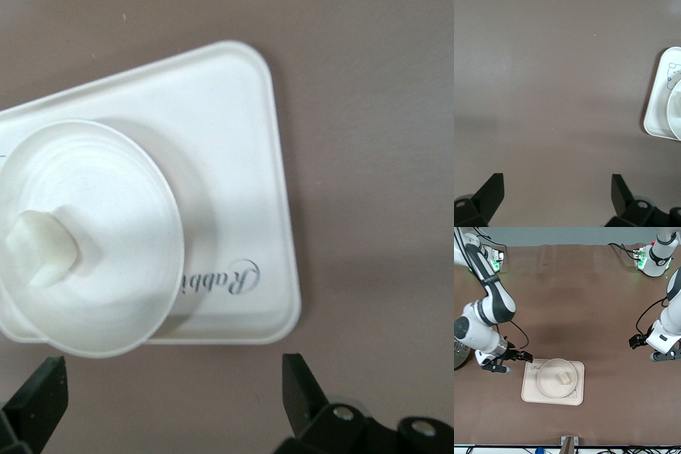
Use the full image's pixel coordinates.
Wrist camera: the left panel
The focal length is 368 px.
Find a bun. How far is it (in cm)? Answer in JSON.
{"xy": [41, 248], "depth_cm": 29.3}
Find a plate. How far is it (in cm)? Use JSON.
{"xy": [112, 283], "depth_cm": 32.7}
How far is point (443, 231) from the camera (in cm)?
23.7
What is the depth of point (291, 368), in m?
0.133
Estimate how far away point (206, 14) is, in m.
0.269
